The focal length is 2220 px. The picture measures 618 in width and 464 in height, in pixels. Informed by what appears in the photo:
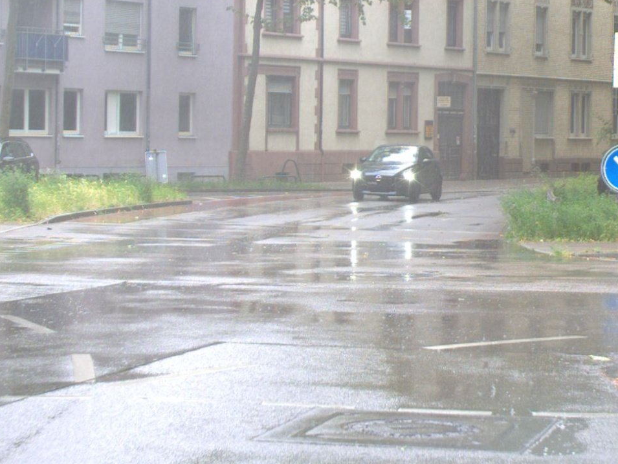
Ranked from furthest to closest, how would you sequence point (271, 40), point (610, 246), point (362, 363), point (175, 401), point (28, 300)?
point (271, 40), point (28, 300), point (610, 246), point (362, 363), point (175, 401)

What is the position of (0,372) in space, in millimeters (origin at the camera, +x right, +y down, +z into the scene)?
(-4571, 2056, 33040)

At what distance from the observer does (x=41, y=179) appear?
38.2 m

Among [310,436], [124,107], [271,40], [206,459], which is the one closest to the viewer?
[206,459]

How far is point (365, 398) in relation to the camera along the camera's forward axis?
40.6 ft

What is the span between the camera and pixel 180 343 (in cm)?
1503

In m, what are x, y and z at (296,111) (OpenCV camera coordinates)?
(-0.43, -4.28, 78.98)

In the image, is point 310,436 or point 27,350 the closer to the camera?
point 310,436

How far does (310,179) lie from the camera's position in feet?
236

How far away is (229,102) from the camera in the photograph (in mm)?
74721

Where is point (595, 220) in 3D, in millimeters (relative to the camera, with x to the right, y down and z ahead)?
(4517, -173, 34927)

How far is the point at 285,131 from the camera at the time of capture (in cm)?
7731

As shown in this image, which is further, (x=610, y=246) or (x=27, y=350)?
(x=27, y=350)

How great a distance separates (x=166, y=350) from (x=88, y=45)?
2127 inches

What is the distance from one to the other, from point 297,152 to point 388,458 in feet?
222

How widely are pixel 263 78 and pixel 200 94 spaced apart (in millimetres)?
3418

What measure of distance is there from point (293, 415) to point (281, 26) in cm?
5905

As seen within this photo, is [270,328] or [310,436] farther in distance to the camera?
[270,328]

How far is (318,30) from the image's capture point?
257 feet

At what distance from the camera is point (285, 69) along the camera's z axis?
77177mm

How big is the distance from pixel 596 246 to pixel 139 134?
136 ft

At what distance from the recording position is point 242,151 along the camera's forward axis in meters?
75.5

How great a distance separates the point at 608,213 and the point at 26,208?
402 inches
